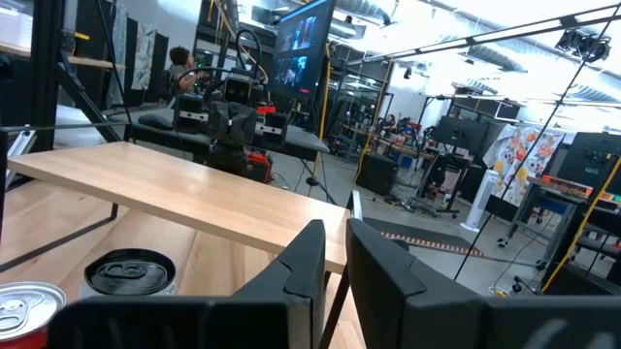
> Which side edge, left or right, would the red can at [31, 300] leave the frame through if it took the shortest horizontal path out?
left
> Someone named the side of the red can at [31, 300] that the black-topped can at [149, 272] is on and got it wrong. Which side did they name, right or left?
left
